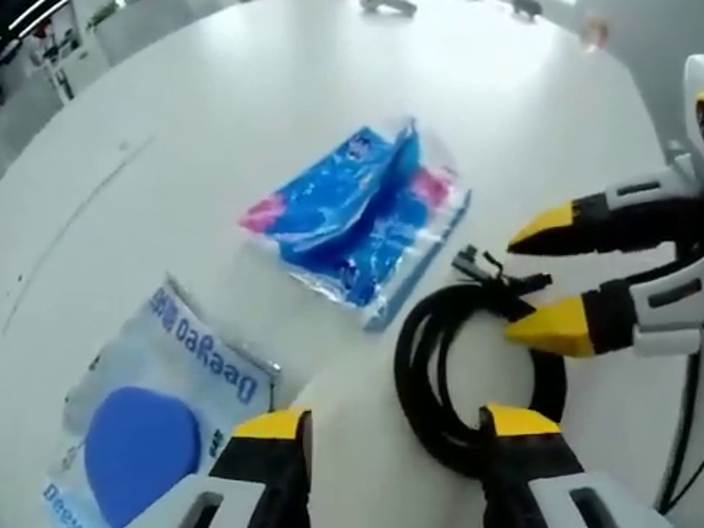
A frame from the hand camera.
How far does the surface at (615, 110) lie from the point of view of this shot in centimeters?
36.1 centimeters
Q: distance between the surface at (583, 215) and the surface at (543, 199) in centimeters?
10.3 centimeters
What's the distance to the surface at (590, 188) from the camera position in centimeters?
23.2 centimeters
